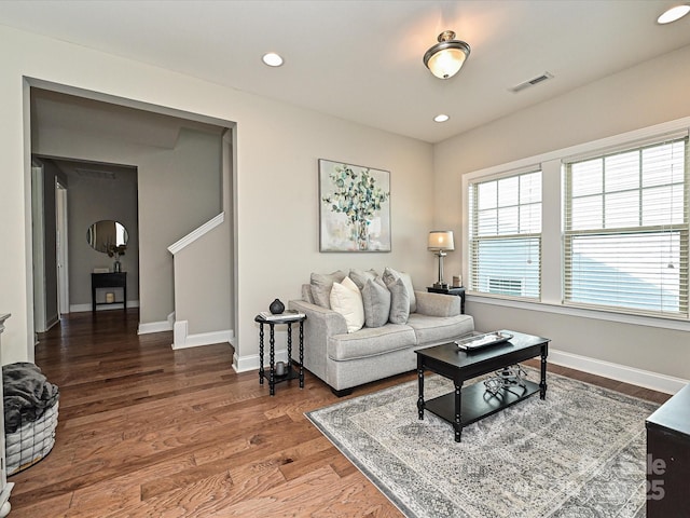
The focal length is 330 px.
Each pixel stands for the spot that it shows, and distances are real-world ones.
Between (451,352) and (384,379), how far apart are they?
98 centimetres

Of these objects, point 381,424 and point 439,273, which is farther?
point 439,273

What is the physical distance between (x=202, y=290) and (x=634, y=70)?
17.1 feet

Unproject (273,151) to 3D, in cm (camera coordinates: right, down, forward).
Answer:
(-78, -116, 358)

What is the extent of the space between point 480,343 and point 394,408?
818 millimetres

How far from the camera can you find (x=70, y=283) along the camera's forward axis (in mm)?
6969

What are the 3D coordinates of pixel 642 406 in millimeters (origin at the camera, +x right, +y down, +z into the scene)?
(2276, 1128, 2525)

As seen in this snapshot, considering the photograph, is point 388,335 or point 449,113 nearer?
point 388,335

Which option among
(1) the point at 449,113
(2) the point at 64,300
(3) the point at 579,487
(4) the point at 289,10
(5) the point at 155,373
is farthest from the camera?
(2) the point at 64,300

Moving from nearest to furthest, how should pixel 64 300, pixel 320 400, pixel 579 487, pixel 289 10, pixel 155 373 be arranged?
pixel 579 487, pixel 289 10, pixel 320 400, pixel 155 373, pixel 64 300

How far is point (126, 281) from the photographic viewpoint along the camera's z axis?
7281 mm

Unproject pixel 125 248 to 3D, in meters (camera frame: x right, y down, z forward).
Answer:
(-4.91, -0.23, 7.38)

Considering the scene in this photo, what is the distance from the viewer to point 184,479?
177cm

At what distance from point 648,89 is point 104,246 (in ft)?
29.9

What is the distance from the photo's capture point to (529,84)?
10.7ft

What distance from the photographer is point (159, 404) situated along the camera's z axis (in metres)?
2.65

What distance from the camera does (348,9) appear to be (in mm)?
2227

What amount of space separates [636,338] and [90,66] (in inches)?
207

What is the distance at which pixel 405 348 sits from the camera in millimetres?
3107

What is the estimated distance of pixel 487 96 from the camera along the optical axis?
11.4 feet

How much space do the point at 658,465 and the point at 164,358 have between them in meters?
4.16

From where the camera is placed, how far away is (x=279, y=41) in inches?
101

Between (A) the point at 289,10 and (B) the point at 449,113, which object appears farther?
(B) the point at 449,113
